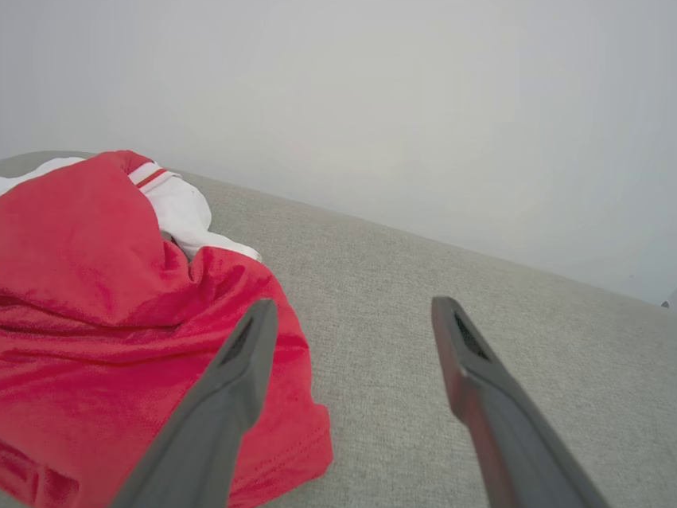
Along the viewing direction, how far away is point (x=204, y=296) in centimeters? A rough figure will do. 23 centimeters
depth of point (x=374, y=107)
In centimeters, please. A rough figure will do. 50 centimeters
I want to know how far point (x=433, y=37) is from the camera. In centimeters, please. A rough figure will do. 44 centimeters
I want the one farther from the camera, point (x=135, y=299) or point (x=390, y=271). point (x=390, y=271)
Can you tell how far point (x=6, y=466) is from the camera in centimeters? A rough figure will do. 18 centimeters
